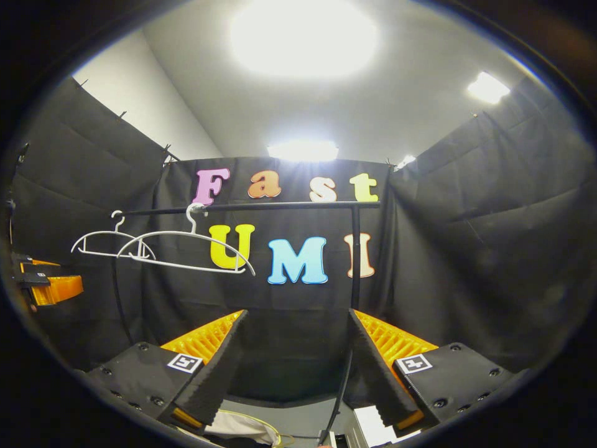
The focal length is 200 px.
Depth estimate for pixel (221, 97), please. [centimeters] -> 201.0
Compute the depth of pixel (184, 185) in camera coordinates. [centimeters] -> 130.6
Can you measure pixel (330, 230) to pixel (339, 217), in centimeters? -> 11.4
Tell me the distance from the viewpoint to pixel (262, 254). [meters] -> 1.152
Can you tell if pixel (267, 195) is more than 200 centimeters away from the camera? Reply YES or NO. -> NO
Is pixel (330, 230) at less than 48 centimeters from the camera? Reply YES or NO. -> NO
